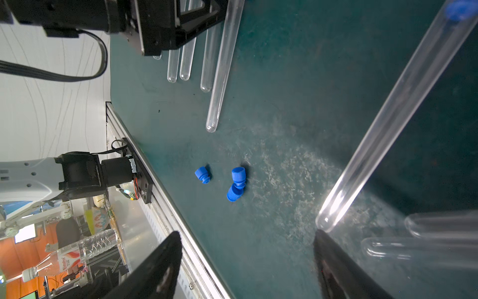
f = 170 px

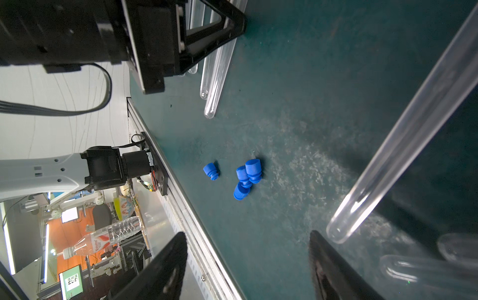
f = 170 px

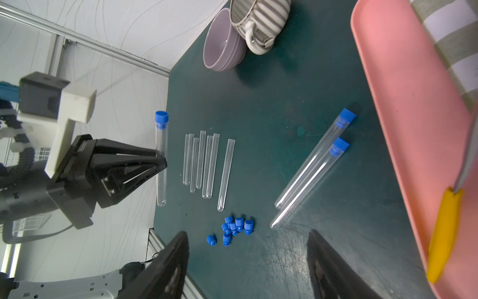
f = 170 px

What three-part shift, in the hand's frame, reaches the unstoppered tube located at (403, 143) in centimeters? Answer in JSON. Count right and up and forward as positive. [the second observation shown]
{"right_cm": 8.8, "up_cm": 4.7, "forward_cm": 2.3}
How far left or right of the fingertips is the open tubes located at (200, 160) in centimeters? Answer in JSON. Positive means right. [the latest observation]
{"right_cm": -12.9}
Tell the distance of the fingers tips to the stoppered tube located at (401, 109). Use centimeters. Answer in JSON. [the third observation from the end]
{"value_cm": 12.2}
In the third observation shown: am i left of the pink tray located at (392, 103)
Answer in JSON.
{"value": true}
